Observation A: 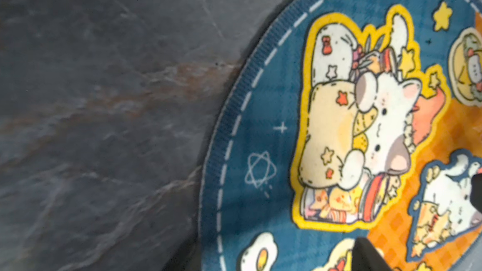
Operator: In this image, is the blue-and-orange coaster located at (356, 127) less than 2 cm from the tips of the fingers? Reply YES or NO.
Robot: NO
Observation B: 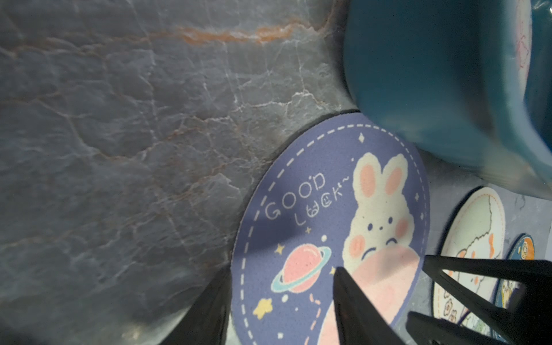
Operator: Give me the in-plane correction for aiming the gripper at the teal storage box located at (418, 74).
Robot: The lateral and vertical move bringing the gripper in line with the teal storage box located at (418, 74) is 5.1 cm right and 8.5 cm up.
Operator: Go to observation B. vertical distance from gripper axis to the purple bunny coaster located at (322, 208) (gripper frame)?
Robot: Relative to where the jaws point in the wrist view, the purple bunny coaster located at (322, 208) is 1.6 cm up.
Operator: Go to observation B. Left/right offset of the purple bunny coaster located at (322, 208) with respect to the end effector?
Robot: The side-to-side move that centers the gripper on the purple bunny coaster located at (322, 208) is 2.8 cm right.
